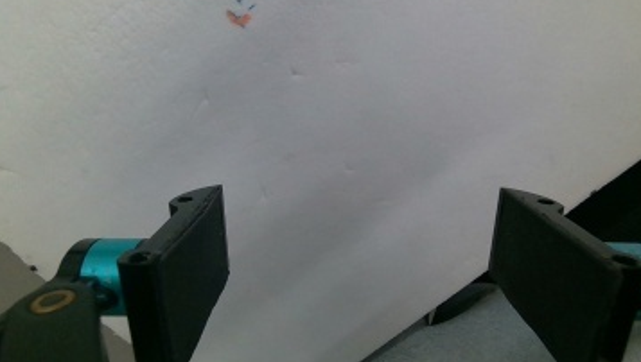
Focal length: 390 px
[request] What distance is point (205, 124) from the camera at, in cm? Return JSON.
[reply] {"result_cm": 15.4}
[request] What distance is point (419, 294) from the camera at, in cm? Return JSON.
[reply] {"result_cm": 16.7}
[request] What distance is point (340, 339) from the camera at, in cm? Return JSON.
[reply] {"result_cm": 16.9}
